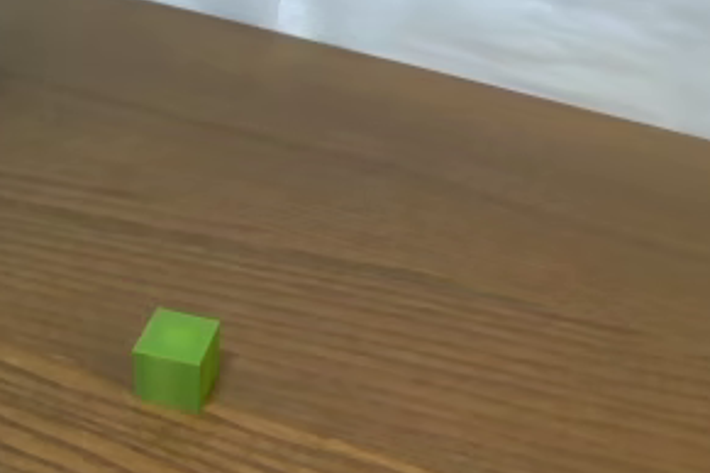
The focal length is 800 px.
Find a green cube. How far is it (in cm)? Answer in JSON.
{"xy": [181, 342], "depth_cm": 31.2}
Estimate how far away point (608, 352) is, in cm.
38.5
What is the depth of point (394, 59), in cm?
63.5
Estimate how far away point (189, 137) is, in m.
0.483
